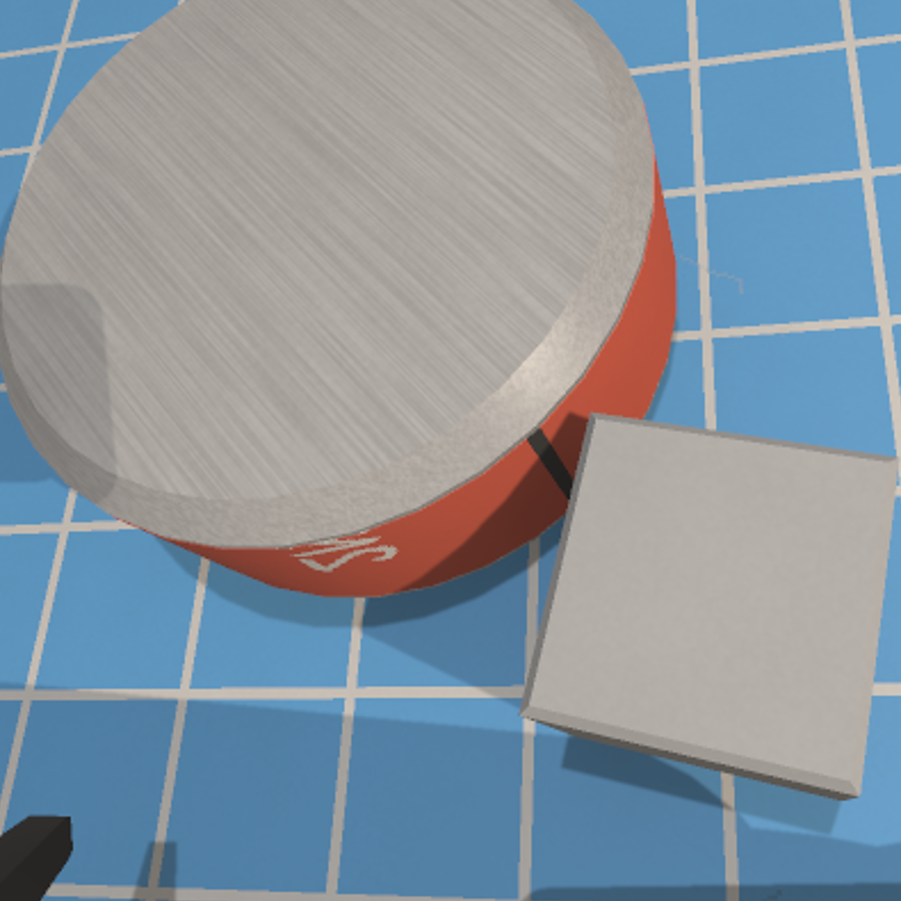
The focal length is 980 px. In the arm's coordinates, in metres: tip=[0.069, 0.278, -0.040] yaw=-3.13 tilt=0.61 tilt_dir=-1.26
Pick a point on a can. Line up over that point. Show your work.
Can: at (343, 270)
Going straight down, the gripper lands at: (582, 845)
Offset right in the picture ≈ -0.022 m
Offset up in the picture ≈ 0.058 m
Picture right, in the arm's axes = (cos(yaw), sin(yaw)) = (cos(-3.13), sin(-3.13)) = (-1.000, -0.012)
Picture up, in the arm's axes = (-sin(yaw), cos(yaw)) = (0.012, -1.000)
Move = offset right * picture right + offset up * picture up = -0.022 * (-1.000, -0.012) + 0.058 * (0.012, -1.000) = (0.023, -0.058) m
Target = tip + move = (0.069, 0.278) + (0.023, -0.058) = (0.092, 0.220) m
Distance to move = sqrt(0.023^2 + (-0.058)^2) = 0.062 m
Lined up before moving (within 0.02 m)? 0.062 >= 0.02, so no
